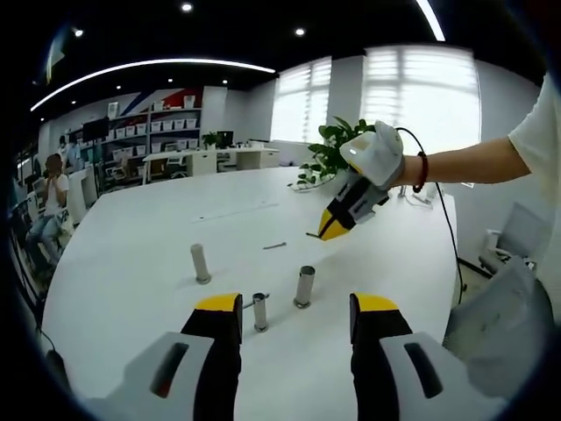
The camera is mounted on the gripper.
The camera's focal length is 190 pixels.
Operator: Report the depth value at pixel [267, 192]. Measure in m. Just the number.
Robot: 0.742
Operator: I'd like to know which is nearer the camera: pixel [245, 319] or pixel [206, 107].
Robot: pixel [245, 319]
Operator: Estimate how far from the lens pixel [273, 221] is. Measure in m. Just the number.
Robot: 0.498
Operator: What is the depth value of pixel [235, 161] in m? Just the number.
Robot: 4.316
Operator: So how far away from us is pixel [385, 124] in this picture in m? Just the number.
Robot: 0.178
Operator: Find the distance between pixel [385, 124] and pixel [267, 192]. Measure in m. Just the number.
Robot: 0.601
Operator: Range to pixel [380, 201] in m? Just the number.
Robot: 0.239
